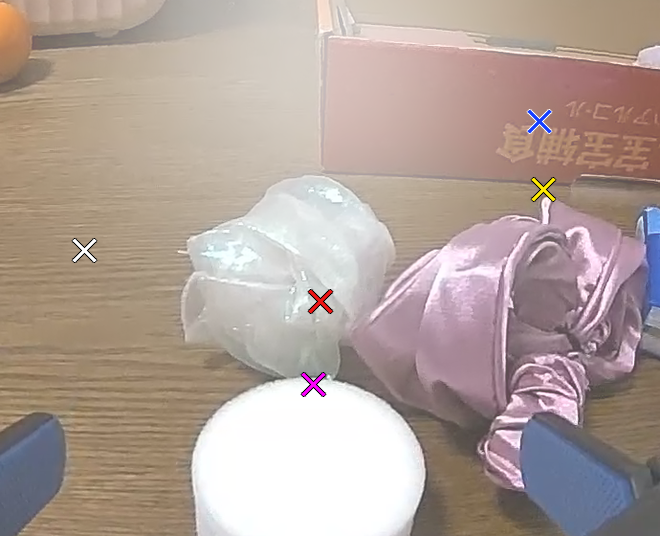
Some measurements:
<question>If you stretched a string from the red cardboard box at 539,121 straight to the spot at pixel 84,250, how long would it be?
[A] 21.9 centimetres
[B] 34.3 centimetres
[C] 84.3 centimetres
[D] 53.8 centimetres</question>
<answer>A</answer>
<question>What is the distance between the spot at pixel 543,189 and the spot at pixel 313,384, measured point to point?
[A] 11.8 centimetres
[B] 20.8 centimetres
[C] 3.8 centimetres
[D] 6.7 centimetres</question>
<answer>B</answer>
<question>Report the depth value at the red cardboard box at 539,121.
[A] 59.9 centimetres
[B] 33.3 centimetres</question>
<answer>B</answer>
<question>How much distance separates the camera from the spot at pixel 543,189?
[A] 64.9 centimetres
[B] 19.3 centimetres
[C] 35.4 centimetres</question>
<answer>C</answer>
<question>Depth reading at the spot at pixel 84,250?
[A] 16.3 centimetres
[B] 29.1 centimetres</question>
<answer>B</answer>
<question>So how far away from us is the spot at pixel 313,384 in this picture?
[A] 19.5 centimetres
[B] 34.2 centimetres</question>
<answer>A</answer>
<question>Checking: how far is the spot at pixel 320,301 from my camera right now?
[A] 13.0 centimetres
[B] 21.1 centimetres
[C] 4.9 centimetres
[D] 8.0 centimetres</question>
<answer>B</answer>
